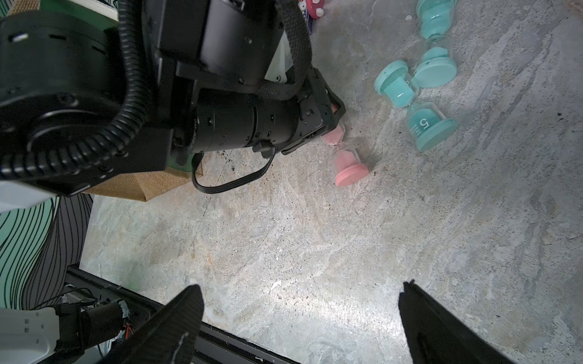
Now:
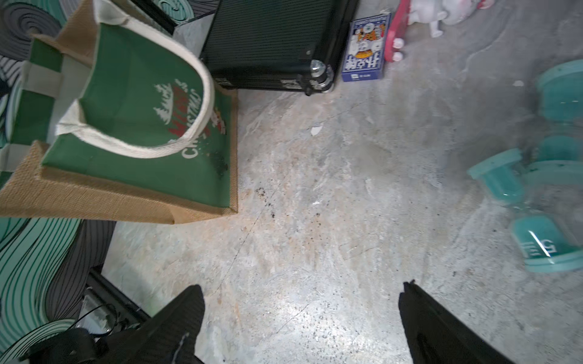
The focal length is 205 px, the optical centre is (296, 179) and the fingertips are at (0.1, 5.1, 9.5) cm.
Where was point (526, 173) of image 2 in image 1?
[412, 80]
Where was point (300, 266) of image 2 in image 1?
[259, 204]
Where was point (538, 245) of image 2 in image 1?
[419, 124]
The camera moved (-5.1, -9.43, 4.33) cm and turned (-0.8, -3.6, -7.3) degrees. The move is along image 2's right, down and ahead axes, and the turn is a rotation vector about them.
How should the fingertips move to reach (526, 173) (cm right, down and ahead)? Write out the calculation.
Match in image 1: (412, 80)
Lens distortion: small, but non-square pixels can throw off triangulation
Depth ~ 20.2 cm
Right of the camera ~ 22.8 cm
Down from the camera ~ -0.5 cm
Offset = (right, down, depth) - fingertips = (22.8, -0.5, 20.2) - (0.1, 5.1, 9.5) = (22.7, -5.6, 10.7) cm
Is that point where the fingertips would close? no
